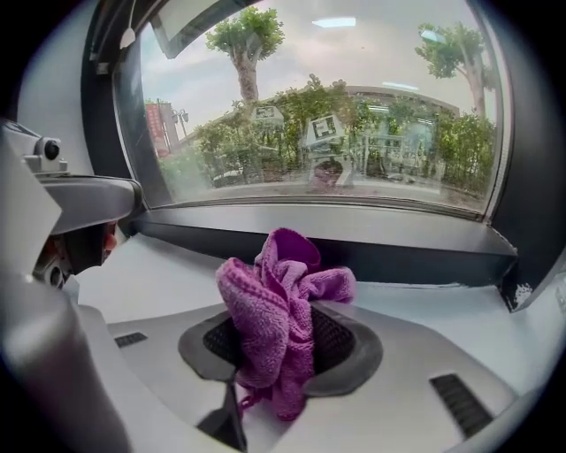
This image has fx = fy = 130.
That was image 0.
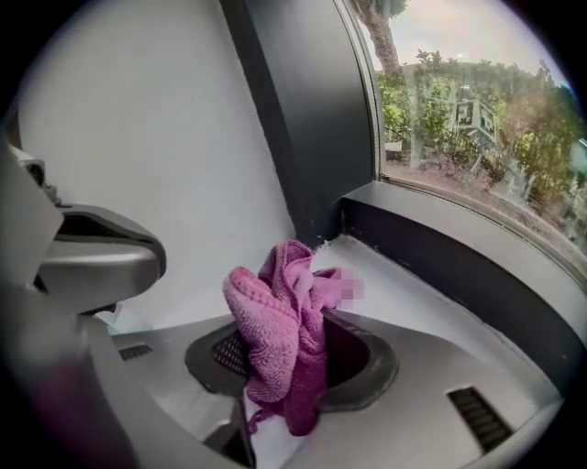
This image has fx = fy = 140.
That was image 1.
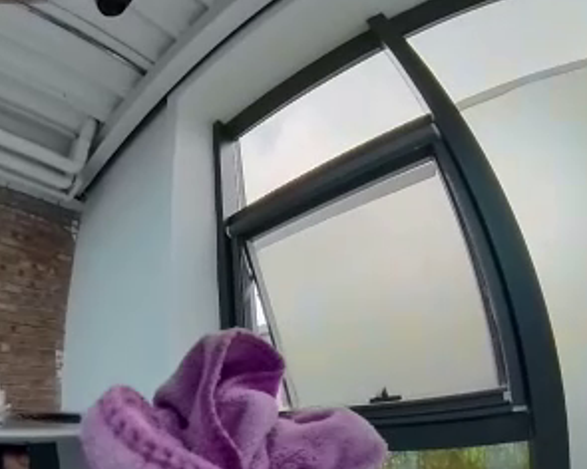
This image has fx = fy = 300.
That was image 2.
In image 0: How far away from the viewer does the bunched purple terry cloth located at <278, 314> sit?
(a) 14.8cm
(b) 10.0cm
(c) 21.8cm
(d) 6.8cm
d
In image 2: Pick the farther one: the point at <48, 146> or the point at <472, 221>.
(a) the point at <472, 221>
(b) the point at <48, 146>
b
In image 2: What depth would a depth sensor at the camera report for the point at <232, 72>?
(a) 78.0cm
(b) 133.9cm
b
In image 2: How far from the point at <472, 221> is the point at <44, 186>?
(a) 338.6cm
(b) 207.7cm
b
